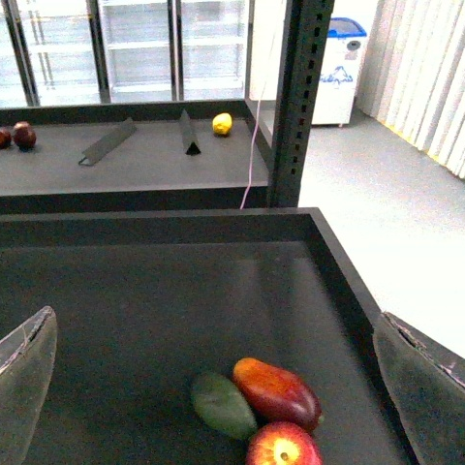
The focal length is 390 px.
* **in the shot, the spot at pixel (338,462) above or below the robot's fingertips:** Below
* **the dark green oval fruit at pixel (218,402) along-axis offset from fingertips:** 24 centimetres
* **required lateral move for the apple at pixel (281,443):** Right
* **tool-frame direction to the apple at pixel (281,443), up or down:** Down
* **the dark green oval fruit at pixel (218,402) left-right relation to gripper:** Right
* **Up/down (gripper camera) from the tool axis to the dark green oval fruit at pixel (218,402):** Down
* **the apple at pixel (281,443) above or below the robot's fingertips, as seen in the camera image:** Below
